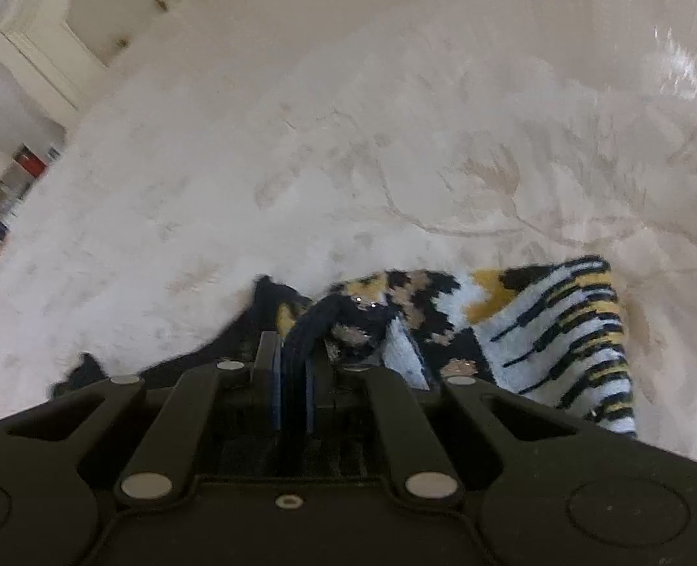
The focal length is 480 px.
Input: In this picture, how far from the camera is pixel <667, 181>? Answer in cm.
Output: 15.5
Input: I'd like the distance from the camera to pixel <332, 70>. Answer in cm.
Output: 39.1
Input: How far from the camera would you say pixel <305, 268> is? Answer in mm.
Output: 264
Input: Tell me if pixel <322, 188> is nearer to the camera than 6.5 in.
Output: no
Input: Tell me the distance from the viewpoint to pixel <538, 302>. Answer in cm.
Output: 16.5
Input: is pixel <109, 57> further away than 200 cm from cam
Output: no
